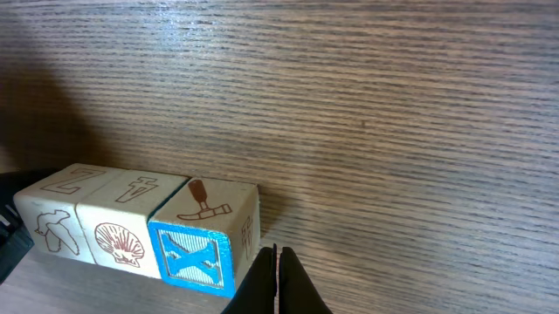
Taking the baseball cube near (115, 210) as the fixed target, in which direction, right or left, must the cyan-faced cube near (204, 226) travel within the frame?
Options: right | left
left
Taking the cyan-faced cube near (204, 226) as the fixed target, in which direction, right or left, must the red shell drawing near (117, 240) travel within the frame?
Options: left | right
right
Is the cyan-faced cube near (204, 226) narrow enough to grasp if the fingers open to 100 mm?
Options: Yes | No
Yes
